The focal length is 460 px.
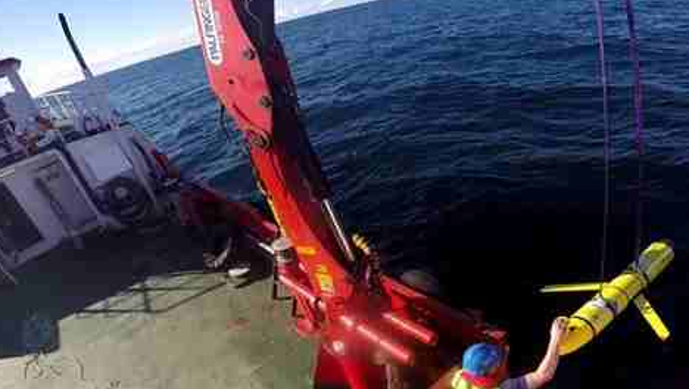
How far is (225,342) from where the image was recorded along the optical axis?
838 cm

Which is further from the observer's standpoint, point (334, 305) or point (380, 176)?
point (380, 176)

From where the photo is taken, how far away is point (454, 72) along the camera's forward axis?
30.6 metres

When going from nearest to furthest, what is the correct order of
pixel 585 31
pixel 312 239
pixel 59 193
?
pixel 312 239 → pixel 59 193 → pixel 585 31

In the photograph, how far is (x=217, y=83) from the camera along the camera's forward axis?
500 cm

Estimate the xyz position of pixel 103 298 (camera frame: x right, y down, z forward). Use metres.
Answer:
(-5.54, 2.44, 10.84)

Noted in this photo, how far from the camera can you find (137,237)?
1318 cm

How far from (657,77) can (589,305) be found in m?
22.5

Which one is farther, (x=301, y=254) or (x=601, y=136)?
(x=601, y=136)

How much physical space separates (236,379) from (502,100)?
1983 centimetres

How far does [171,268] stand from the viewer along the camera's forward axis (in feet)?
36.8

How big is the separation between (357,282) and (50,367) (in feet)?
24.0

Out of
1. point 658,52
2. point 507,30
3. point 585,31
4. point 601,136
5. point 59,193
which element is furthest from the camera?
point 507,30

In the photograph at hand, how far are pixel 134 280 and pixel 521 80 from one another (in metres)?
22.5

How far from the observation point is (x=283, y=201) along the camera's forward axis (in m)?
5.30

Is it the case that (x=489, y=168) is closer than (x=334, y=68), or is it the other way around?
(x=489, y=168)

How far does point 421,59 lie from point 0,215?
3134cm

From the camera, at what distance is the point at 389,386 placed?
18.7ft

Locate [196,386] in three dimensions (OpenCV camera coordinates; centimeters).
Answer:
(-244, 321, 759)

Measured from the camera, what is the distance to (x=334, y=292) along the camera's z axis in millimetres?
5522

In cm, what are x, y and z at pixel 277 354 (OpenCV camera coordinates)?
(-114, 277, 784)

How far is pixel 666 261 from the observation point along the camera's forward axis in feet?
21.0

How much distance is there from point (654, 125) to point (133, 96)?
70.5 meters
